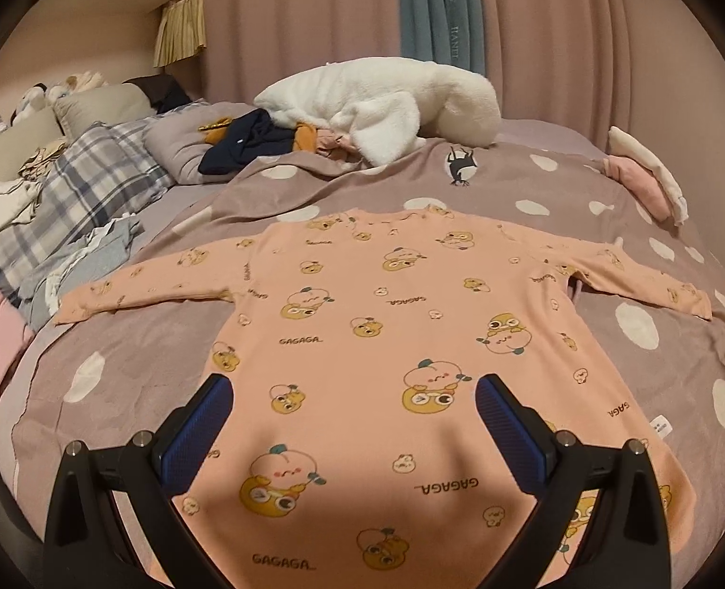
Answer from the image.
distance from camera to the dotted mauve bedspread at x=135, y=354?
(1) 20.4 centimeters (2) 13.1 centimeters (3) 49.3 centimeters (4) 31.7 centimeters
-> (1) 20.4 centimeters
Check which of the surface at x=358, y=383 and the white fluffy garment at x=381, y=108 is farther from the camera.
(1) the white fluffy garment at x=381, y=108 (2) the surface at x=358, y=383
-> (1) the white fluffy garment at x=381, y=108
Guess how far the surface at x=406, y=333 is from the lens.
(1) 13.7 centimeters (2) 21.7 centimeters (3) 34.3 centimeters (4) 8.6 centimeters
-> (2) 21.7 centimeters
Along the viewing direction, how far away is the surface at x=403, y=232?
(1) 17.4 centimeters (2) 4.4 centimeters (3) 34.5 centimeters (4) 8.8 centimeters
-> (3) 34.5 centimeters
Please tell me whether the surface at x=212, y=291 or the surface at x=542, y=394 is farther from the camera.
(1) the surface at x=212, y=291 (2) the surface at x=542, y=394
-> (1) the surface at x=212, y=291
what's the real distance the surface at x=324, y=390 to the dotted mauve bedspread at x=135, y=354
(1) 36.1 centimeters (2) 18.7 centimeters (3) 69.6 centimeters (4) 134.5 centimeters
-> (2) 18.7 centimeters
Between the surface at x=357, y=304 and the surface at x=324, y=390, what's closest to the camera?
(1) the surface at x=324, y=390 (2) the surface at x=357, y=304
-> (1) the surface at x=324, y=390
